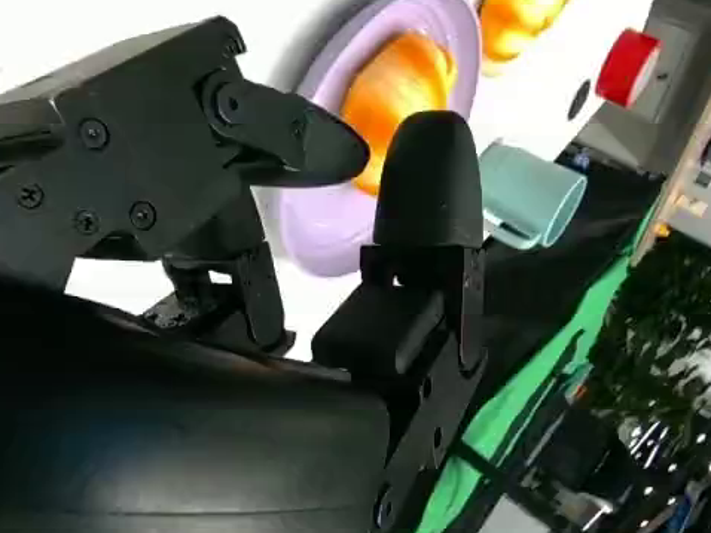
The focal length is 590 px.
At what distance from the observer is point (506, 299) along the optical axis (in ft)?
3.273

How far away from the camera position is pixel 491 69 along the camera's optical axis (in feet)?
1.524

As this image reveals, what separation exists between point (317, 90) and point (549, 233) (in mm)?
372

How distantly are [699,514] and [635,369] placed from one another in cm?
196.8

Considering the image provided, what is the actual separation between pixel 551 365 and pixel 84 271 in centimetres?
96.9

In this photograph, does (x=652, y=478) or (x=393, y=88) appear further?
(x=652, y=478)

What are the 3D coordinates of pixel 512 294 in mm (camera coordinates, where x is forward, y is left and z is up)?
(1005, -275, -48)

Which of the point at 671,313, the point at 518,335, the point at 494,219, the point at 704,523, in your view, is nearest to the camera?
the point at 494,219

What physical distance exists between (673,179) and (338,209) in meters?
1.945

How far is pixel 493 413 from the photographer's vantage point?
925 mm

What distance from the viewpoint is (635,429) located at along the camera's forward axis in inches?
163.56

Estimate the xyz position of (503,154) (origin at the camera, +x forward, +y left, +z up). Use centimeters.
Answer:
(57.2, -14.7, 11.2)

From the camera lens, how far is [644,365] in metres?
3.938

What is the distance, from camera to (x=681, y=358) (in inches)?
155.36

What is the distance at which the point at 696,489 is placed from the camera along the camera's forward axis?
4688 mm

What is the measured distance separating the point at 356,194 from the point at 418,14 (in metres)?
0.118

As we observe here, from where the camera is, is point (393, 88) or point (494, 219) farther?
point (494, 219)

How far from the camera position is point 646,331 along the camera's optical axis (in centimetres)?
388.9

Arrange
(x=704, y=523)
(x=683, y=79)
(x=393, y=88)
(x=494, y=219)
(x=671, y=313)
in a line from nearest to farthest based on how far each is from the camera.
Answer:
(x=393, y=88) → (x=494, y=219) → (x=683, y=79) → (x=671, y=313) → (x=704, y=523)

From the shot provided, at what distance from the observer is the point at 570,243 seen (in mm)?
1070

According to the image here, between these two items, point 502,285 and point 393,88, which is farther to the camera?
point 502,285

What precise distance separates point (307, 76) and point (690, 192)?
8.390 ft

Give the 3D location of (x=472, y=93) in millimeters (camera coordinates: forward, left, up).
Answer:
(427, -87, 128)
